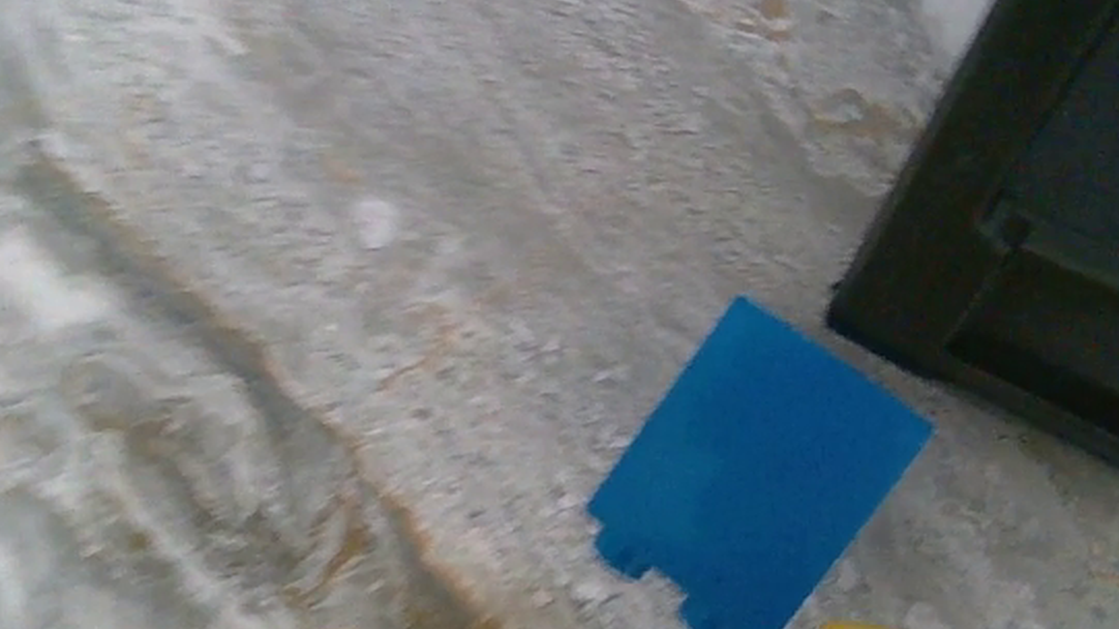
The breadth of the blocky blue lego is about 3.1 centimetres.
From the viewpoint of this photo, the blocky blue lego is 11.1 centimetres away.
